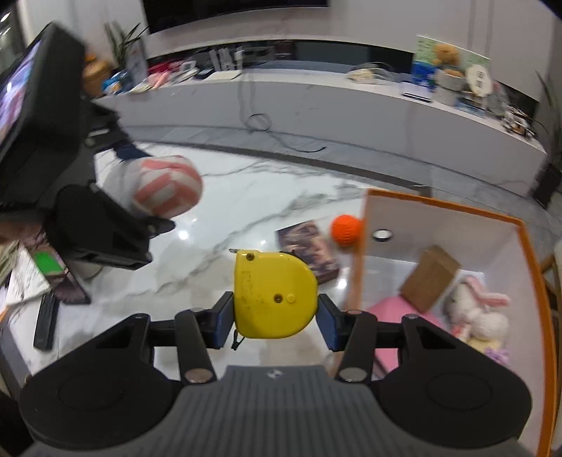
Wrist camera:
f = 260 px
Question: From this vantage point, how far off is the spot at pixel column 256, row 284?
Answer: approx. 4.8 in

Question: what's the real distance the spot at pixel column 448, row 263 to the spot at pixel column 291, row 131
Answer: approx. 47.3 in

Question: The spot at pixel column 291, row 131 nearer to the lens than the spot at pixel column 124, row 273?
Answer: no

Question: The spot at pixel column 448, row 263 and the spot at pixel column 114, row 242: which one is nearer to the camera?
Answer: the spot at pixel column 114, row 242

